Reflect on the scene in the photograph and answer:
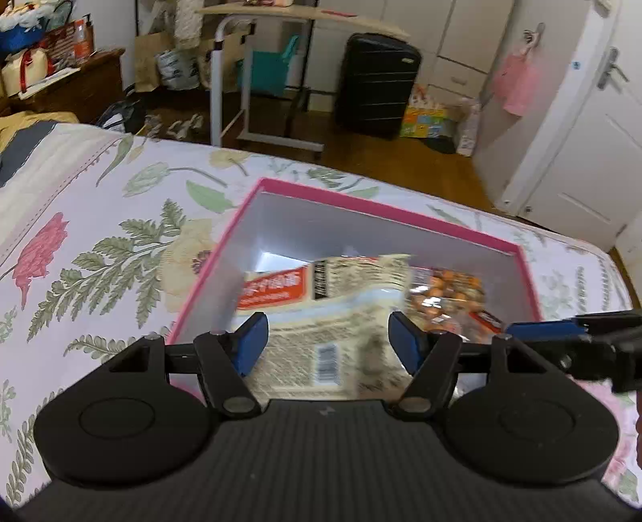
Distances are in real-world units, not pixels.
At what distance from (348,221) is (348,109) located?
1272mm

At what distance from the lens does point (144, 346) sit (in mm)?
85

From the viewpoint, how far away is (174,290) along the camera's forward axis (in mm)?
292

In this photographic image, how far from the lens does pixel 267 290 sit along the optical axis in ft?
0.829

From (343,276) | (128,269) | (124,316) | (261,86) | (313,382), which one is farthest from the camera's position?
(261,86)

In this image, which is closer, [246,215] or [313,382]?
[313,382]

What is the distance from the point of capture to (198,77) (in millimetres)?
1213

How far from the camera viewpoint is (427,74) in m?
1.385

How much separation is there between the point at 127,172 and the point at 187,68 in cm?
111.6

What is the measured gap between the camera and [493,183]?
52.14 inches

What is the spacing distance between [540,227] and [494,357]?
1.624 metres

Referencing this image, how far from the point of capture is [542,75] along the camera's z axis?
0.882 m

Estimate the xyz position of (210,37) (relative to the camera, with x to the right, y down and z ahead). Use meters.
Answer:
(-0.513, -0.940, 1.024)

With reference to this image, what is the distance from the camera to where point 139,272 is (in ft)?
0.975

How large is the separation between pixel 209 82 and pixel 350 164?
787 millimetres

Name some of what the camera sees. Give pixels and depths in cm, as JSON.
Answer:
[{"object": "bed", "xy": [100, 193], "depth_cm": 37.3}]

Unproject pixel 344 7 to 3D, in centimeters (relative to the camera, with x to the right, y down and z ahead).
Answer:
(9.8, -118.7, 113.0)

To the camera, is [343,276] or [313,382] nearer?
[313,382]
